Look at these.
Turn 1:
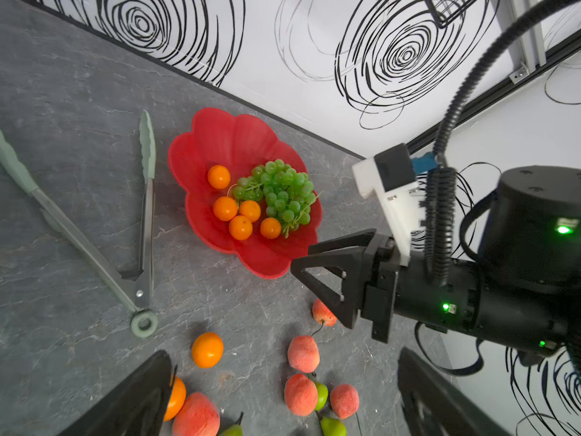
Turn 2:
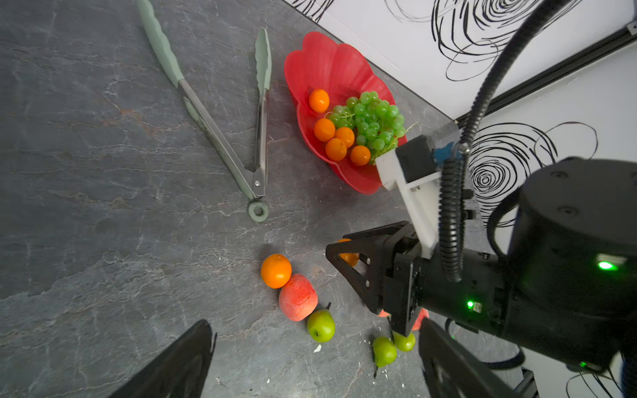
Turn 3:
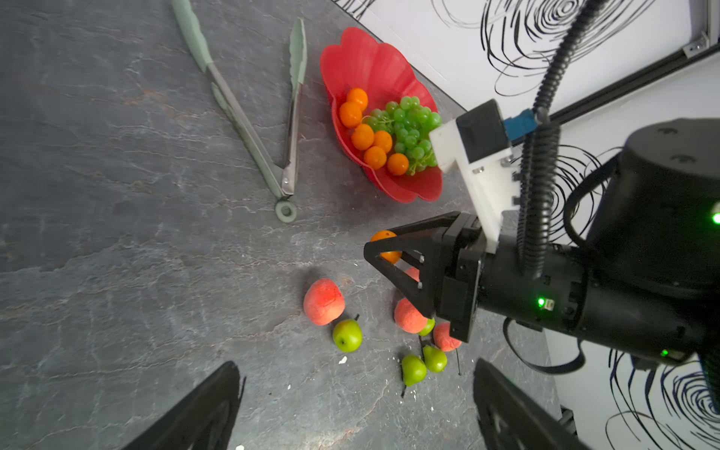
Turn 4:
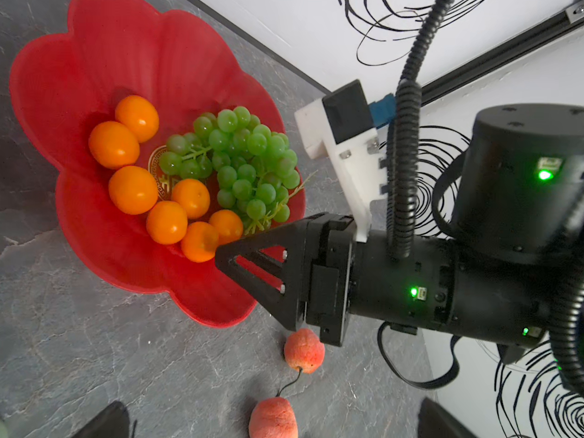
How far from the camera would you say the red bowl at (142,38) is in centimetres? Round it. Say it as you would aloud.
twenty-five centimetres
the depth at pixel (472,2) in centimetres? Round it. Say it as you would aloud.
fifty-five centimetres
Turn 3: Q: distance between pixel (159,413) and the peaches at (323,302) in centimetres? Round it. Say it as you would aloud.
fourteen centimetres
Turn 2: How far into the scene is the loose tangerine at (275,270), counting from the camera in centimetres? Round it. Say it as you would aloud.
twenty-three centimetres
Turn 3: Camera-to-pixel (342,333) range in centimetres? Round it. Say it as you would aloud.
twenty-seven centimetres
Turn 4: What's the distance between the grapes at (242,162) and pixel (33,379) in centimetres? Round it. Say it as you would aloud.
twenty-two centimetres
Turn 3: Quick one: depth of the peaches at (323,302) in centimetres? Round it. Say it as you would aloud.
twenty-five centimetres
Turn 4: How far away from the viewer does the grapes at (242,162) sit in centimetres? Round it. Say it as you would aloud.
thirty centimetres
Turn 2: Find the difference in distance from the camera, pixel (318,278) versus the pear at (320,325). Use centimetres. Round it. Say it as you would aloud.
four centimetres
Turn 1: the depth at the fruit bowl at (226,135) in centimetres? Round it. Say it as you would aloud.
thirty-eight centimetres
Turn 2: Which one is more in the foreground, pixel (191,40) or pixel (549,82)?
pixel (191,40)
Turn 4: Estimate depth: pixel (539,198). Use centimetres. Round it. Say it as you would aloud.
fourteen centimetres
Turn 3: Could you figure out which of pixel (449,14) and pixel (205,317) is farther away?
pixel (449,14)
